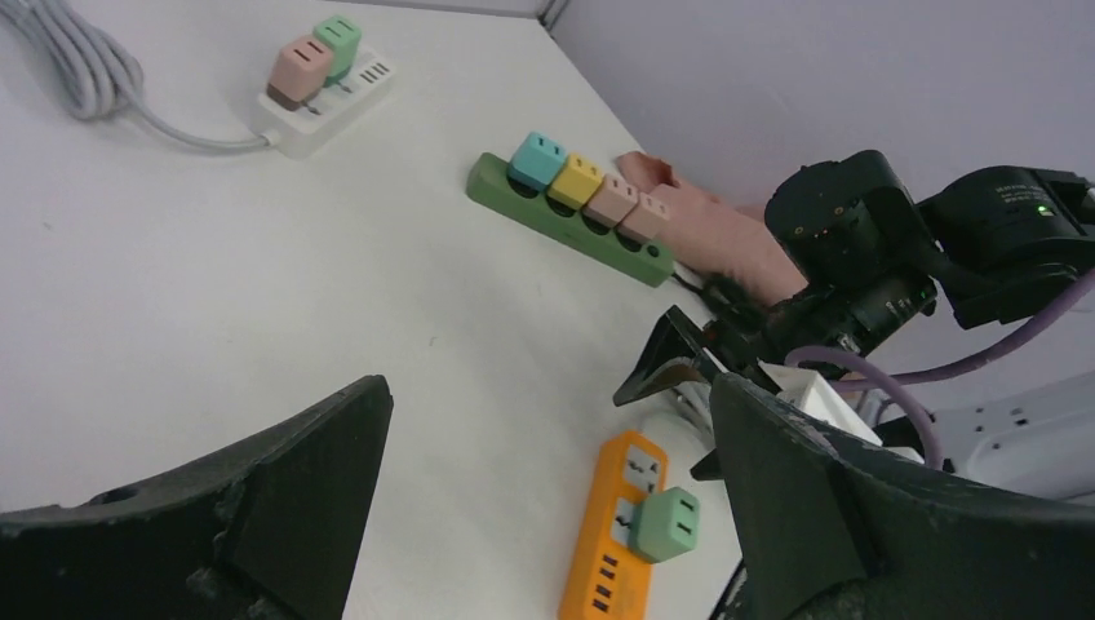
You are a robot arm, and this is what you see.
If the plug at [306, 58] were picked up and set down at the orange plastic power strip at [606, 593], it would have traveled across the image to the right.
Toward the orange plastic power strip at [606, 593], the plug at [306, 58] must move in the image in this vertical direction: down.
